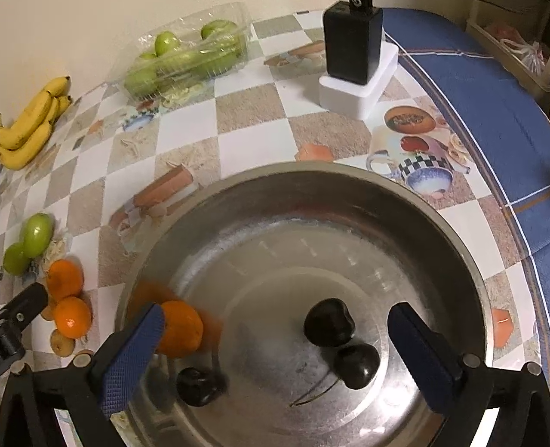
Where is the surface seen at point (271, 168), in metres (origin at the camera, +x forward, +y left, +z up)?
(0.166, 0.002, 0.035)

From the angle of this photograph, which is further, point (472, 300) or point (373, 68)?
point (373, 68)

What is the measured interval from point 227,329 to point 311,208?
9.7 cm

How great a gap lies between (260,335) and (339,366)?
0.053m

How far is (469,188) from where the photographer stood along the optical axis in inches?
6.67

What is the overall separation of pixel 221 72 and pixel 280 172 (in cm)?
18.8

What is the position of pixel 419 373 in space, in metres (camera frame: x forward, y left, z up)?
(0.071, -0.051, -0.052)

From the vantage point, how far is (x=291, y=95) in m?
0.238

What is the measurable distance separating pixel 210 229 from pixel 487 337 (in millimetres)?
187

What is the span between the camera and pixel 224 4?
0.890ft

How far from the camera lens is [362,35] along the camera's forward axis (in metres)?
0.147

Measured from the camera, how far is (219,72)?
0.266 meters

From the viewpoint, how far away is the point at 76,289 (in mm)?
179

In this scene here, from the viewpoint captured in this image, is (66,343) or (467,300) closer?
(467,300)

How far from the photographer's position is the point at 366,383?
0.120 meters

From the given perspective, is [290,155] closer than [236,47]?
Yes

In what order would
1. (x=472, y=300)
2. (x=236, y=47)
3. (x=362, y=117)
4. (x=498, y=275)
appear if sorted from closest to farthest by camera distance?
1. (x=472, y=300)
2. (x=498, y=275)
3. (x=362, y=117)
4. (x=236, y=47)

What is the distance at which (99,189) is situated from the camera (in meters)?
0.234

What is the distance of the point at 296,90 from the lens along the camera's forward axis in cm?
24.0

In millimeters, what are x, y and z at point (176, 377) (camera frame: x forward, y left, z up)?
(148, 67, -104)

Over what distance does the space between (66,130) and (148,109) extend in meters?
0.194

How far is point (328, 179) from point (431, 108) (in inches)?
6.10

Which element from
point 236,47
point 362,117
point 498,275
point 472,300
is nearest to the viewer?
point 472,300
